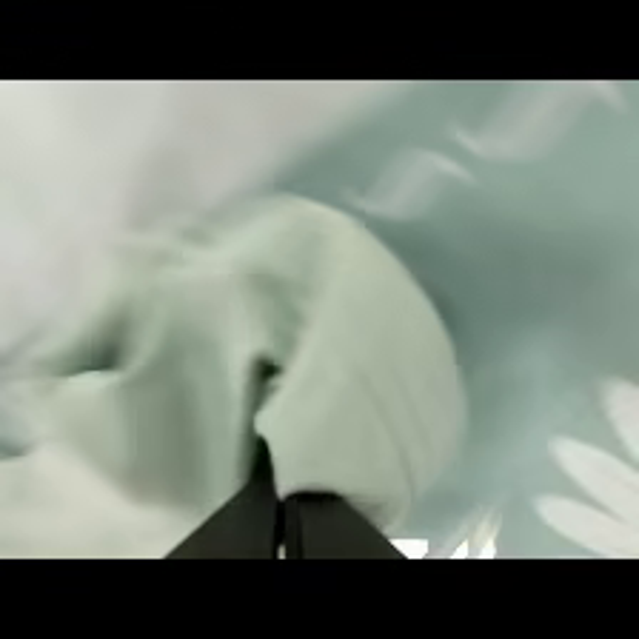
Of the two, the surface at <600, 186> and the surface at <283, 183>, the one nearest the camera is the surface at <600, 186>.
The distance between the lens and the surface at <215, 166> is 8.6 inches.
The surface at <500, 412> sits 7.8 inches from the camera.
